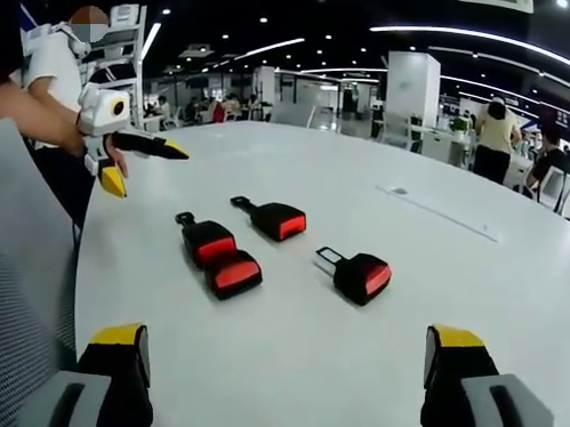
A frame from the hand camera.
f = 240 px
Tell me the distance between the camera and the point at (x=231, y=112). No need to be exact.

The camera is 4844 millimetres from the point at (x=231, y=112).

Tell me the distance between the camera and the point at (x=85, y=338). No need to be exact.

The camera is 146 millimetres from the point at (x=85, y=338).

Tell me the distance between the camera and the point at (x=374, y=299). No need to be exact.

The camera is 224 millimetres from the point at (x=374, y=299).

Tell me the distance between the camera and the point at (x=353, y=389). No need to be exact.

The camera is 137 millimetres from the point at (x=353, y=389).

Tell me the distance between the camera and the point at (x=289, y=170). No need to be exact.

The camera is 615 millimetres from the point at (x=289, y=170).

